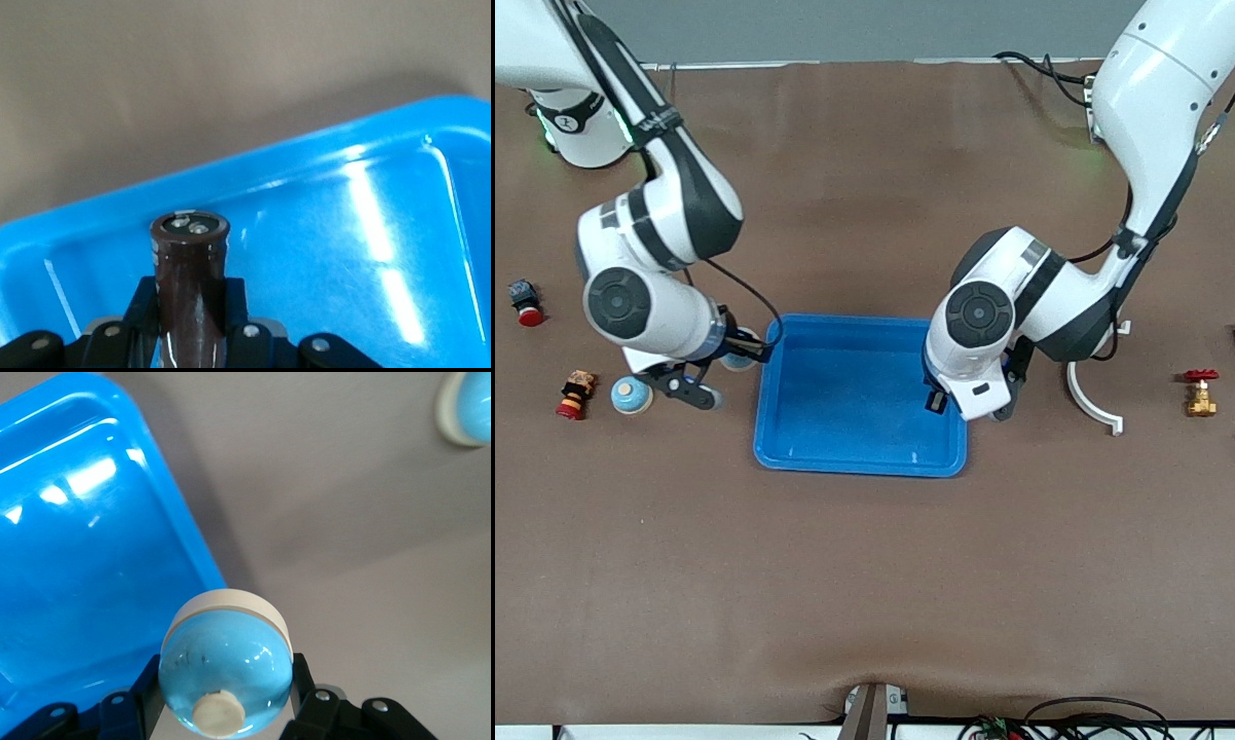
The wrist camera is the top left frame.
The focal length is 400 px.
Measured from the camera, the dark brown electrolytic capacitor at (190, 303) is 0.14m away.
Measured from the camera, the surface at (191, 258) is 0.14m away.
Measured from the camera, the surface at (358, 28) is 0.18m away.
Measured from the camera, the surface at (485, 62) is 0.18m away.
